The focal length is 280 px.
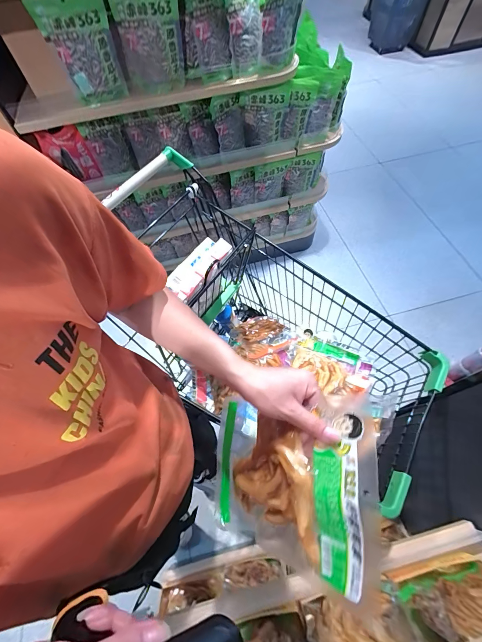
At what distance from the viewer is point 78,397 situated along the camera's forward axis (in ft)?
0.771

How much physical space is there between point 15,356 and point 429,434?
832 mm

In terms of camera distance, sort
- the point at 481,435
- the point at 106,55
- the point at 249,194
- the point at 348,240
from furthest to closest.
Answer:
the point at 348,240 → the point at 249,194 → the point at 106,55 → the point at 481,435

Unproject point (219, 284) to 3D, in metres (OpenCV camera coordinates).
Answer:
(-0.055, -0.094, 0.706)

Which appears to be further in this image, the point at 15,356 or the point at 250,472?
the point at 250,472

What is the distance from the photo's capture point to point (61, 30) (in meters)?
0.708

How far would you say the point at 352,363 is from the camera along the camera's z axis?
2.494ft

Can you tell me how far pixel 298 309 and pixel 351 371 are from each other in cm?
23.4

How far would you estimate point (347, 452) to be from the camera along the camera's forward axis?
12.30 inches

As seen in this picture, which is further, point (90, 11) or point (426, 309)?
point (426, 309)

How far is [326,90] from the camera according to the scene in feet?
3.356

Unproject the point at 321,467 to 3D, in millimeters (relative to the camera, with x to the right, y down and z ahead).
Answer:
(90, 163, 321)

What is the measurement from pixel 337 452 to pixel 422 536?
1.794 feet

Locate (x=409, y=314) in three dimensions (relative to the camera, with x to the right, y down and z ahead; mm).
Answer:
(893, -39, 1500)

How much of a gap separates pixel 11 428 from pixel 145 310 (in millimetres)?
216

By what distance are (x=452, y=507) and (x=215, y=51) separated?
4.602 feet

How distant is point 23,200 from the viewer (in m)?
0.163

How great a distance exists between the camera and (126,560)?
1.146ft

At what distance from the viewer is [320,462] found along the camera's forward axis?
323 millimetres

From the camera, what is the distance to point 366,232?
1.721 m

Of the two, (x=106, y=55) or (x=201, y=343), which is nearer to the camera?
(x=201, y=343)

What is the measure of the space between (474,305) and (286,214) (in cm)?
111.0

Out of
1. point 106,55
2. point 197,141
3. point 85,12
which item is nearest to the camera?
point 85,12
